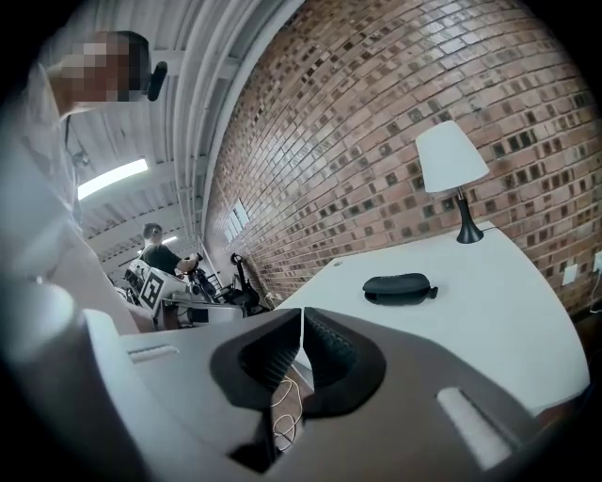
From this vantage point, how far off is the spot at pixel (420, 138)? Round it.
I'd say 0.30 m.

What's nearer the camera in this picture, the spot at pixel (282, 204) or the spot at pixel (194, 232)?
The spot at pixel (282, 204) is closer to the camera.

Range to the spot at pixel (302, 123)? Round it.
Close to 0.67 m.

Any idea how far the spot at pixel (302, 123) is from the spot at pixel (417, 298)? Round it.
0.92 m

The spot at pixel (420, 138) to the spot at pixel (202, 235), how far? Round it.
approx 4.82 m

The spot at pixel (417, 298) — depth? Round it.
About 0.26 m from the camera.

